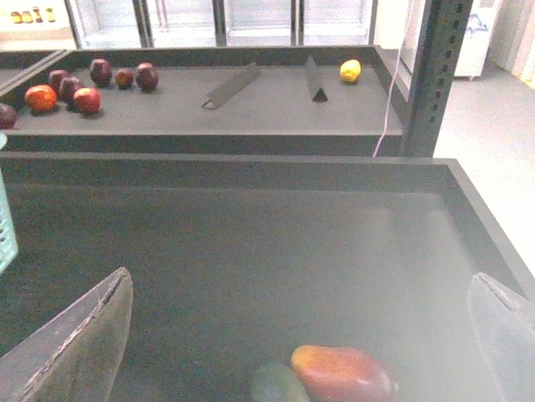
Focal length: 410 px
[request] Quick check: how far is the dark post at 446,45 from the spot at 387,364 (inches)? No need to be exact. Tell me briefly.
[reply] Somewhere around 21 inches.
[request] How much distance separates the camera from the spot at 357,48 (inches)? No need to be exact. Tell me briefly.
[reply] 60 inches from the camera.
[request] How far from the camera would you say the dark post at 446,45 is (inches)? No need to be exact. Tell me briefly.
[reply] 28 inches from the camera.
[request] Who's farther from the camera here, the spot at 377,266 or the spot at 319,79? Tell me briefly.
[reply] Looks like the spot at 319,79.
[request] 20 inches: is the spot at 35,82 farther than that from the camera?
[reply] yes
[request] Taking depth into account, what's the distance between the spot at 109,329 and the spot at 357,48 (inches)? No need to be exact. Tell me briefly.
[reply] Somewhere around 63 inches.
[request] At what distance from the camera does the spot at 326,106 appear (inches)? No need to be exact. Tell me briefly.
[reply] 47 inches, roughly.
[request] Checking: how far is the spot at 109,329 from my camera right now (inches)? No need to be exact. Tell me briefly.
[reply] 3 inches or so.
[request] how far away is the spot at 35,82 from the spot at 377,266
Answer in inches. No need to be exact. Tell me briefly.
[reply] About 49 inches apart.
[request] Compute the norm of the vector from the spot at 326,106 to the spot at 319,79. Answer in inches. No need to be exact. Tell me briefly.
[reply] Roughly 7 inches.
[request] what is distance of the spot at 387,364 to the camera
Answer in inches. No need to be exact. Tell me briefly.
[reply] 21 inches, roughly.
